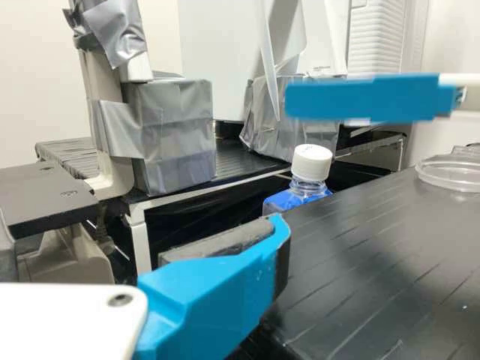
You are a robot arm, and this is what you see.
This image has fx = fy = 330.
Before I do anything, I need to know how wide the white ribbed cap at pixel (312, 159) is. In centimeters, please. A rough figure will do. Approximately 4 cm.
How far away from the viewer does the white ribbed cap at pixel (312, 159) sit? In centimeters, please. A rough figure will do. It's roughly 33 cm from the lens.
